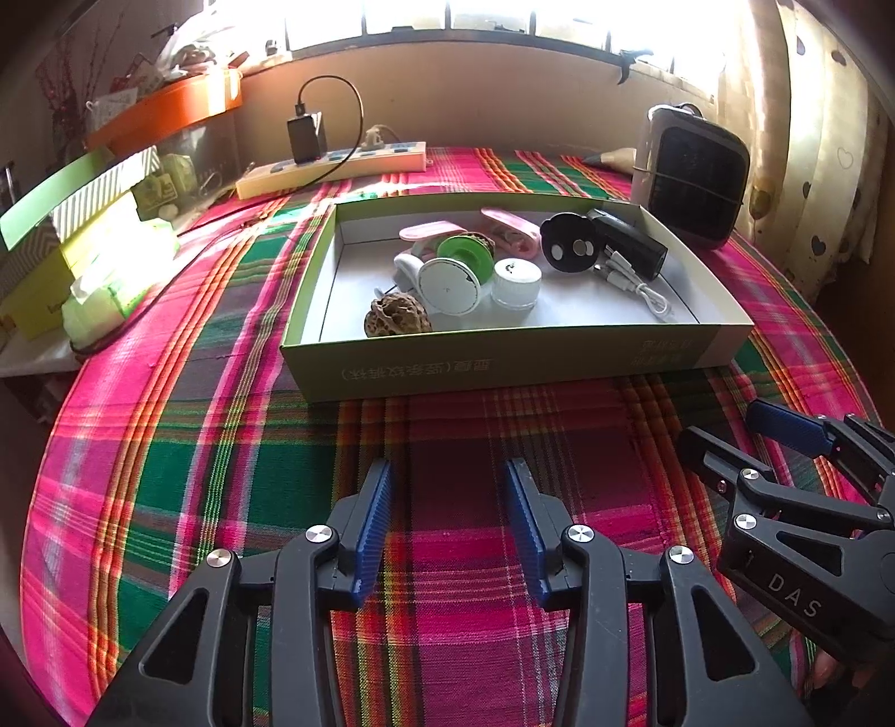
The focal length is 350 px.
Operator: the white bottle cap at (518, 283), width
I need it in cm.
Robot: 2.6 cm
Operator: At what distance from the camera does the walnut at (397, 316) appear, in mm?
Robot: 146 mm
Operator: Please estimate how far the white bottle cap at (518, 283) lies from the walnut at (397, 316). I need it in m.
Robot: 0.068 m
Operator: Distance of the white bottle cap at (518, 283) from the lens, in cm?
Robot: 17.3 cm
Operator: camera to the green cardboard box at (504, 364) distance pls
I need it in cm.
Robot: 13.8 cm
